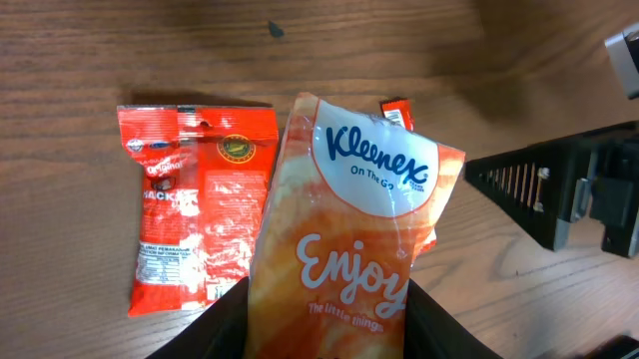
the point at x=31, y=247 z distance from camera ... 0.235 metres.
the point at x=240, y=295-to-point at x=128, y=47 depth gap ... 0.165 metres.
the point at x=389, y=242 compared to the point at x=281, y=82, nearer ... The point at x=389, y=242.
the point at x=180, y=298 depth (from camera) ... 0.247 metres.
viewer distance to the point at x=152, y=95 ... 0.252 metres.
